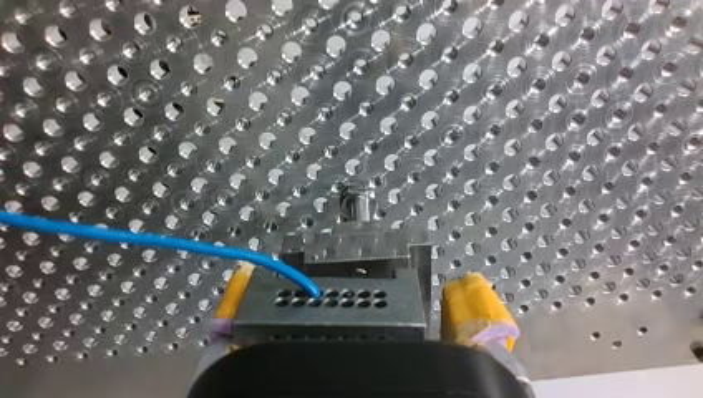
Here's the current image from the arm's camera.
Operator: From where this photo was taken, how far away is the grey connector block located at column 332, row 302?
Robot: ~4.7 in
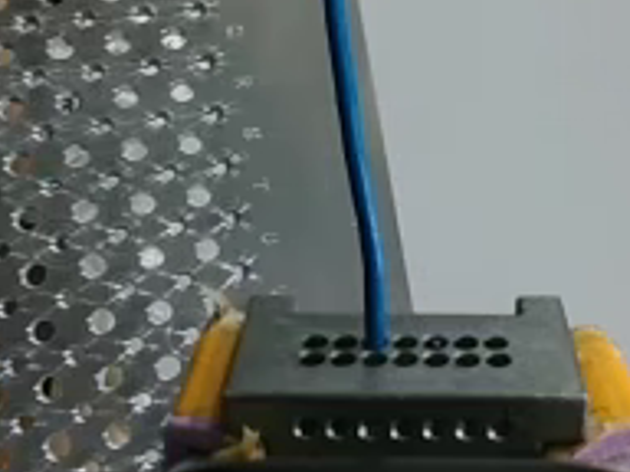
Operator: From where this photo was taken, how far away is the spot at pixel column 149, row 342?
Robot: ~14.2 in
